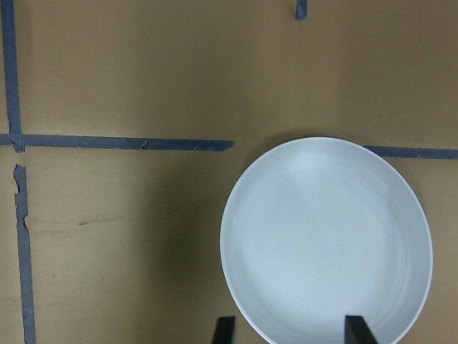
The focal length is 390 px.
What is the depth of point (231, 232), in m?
0.364
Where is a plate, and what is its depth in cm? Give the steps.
Location: (326, 234)
Edges: (227, 283), (425, 216)
Apparent size = √((425 - 227)² + (283 - 216)²) = 209 px
True size ≈ 19.9 cm
Distance = focal length × true size / apparent size = 390 × 19.9 / 209 = 37.1 cm
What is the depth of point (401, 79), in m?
0.363
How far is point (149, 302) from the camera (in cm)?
37.7
